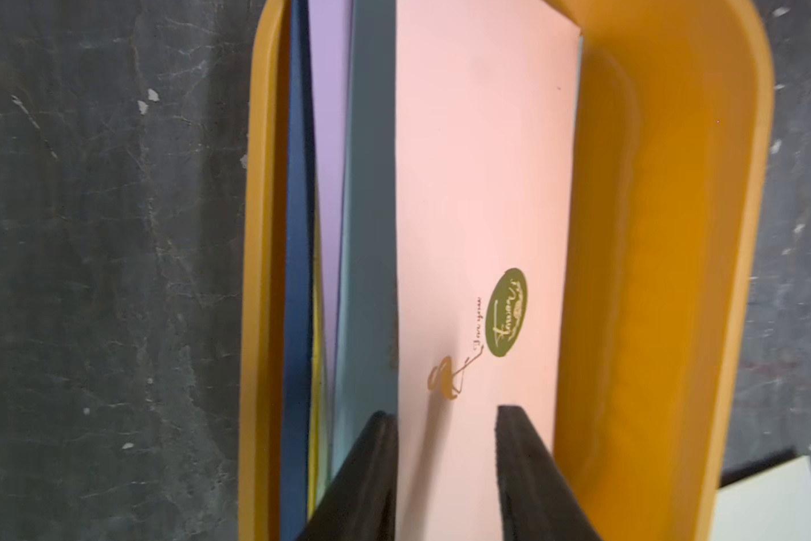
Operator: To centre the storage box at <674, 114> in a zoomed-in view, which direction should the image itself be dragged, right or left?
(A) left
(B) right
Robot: A
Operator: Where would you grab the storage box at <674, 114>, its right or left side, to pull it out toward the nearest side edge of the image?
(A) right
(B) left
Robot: A
